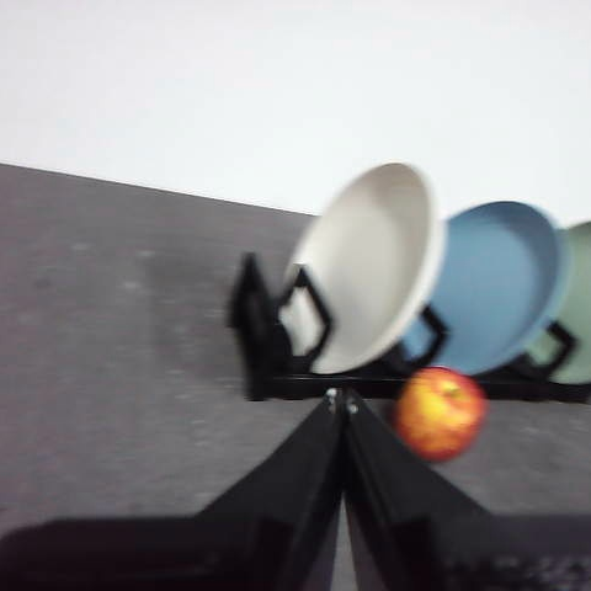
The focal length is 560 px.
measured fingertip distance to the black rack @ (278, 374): 13.7 inches
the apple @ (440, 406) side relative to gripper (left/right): Right
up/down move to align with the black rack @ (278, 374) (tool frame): 6.2 inches down
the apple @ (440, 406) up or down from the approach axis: Down
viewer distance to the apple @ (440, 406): 17.2 inches
